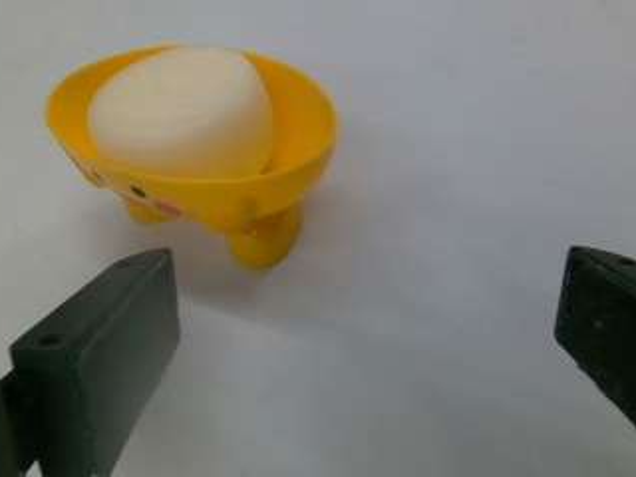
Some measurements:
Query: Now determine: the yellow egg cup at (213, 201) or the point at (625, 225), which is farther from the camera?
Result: point at (625, 225)
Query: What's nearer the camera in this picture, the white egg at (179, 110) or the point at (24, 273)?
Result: white egg at (179, 110)
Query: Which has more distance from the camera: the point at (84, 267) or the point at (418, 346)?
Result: point at (84, 267)
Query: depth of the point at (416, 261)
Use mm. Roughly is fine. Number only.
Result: 172
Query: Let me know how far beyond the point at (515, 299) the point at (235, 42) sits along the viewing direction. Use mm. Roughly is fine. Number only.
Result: 141
